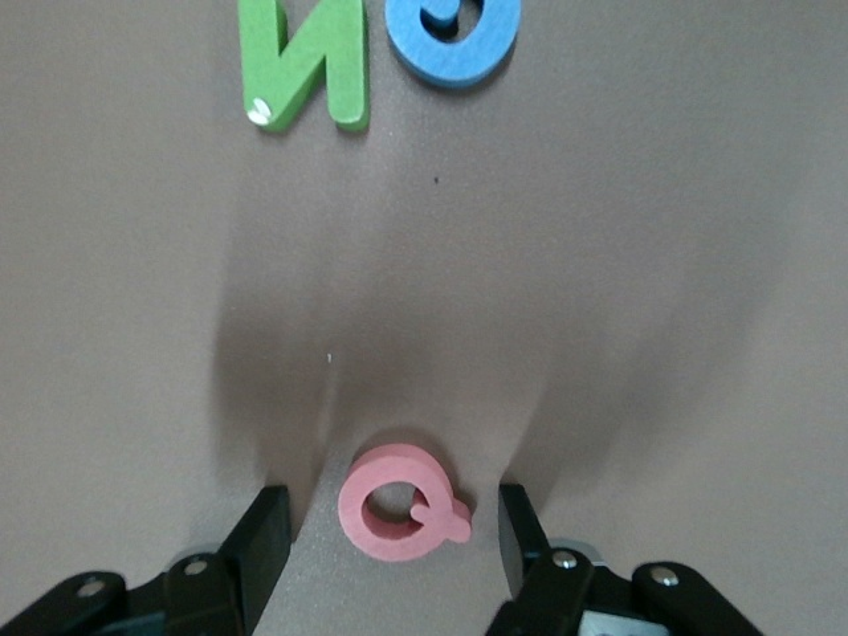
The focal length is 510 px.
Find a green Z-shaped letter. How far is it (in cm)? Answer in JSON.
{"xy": [281, 73], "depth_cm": 12.2}
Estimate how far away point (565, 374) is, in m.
0.143
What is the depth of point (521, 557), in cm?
11.9
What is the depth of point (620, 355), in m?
0.142
